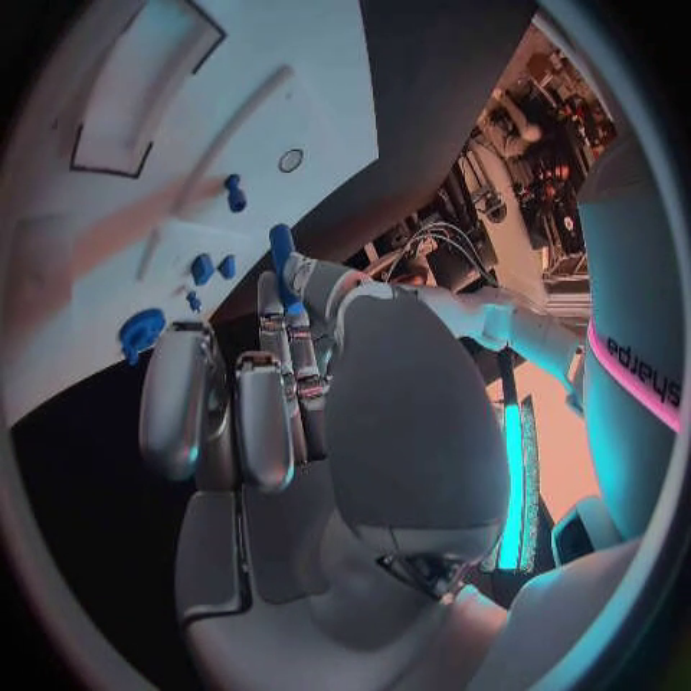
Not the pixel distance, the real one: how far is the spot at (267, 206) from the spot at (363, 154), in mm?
around 122 mm
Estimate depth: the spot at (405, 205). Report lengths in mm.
around 461 mm
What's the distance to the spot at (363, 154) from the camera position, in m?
around 0.187 m
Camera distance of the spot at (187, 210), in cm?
around 10.6 cm
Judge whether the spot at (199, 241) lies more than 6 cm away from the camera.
yes
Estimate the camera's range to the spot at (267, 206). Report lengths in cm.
around 17.1 cm
